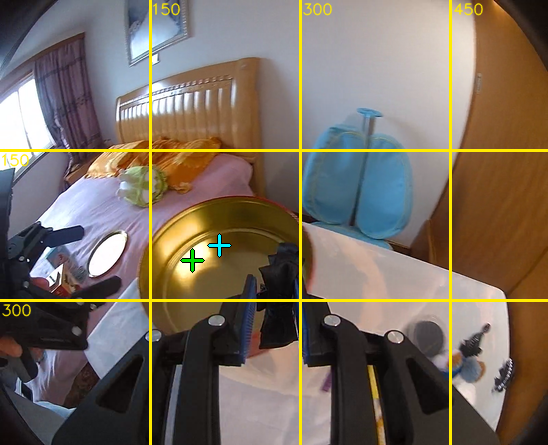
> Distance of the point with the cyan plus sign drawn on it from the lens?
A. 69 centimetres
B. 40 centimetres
B
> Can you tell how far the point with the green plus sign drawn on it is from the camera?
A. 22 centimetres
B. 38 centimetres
B
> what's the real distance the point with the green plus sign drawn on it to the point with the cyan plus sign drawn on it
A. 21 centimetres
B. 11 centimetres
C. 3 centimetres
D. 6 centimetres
D
